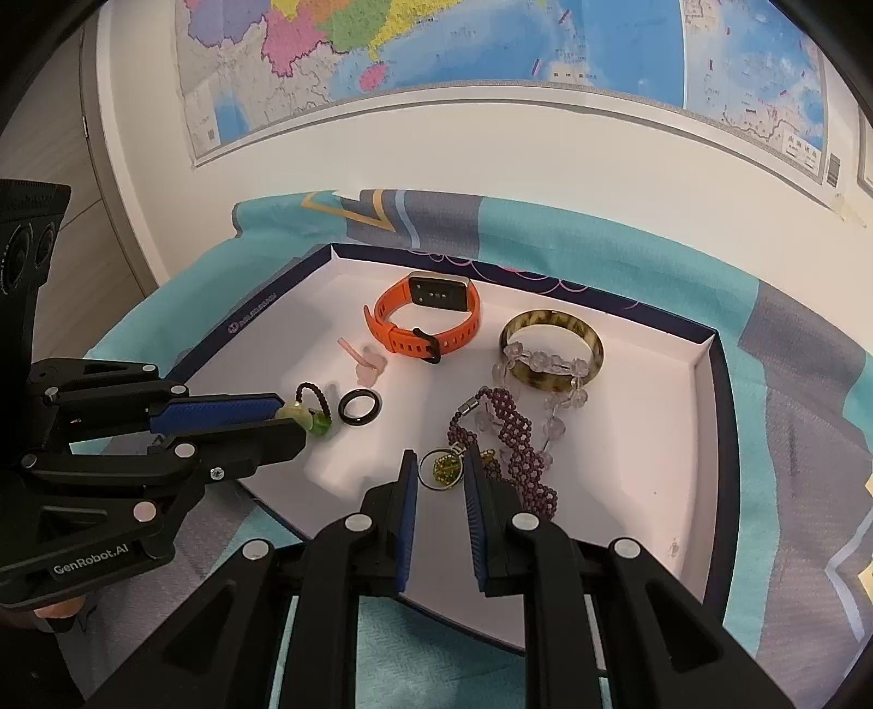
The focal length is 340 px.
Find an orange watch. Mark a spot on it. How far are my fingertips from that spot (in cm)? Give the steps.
Where the fingertips would meet: pixel (440, 469), depth ≈ 12.9 cm
Orange watch: pixel (425, 289), depth ≈ 21.5 cm
Ahead = object depth - fingertip depth = 21.5 - 12.9 = 8.6 cm
Right of the fingertips ≈ -0.9 cm
Down from the fingertips ≈ -9.4 cm
Straight-line distance = √(ahead² + right² + down²) = √(8.6² + (-0.9)² + (-9.4)²) = 12.8 cm
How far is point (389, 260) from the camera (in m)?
0.24
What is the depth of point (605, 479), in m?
0.13
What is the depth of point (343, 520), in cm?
7.9
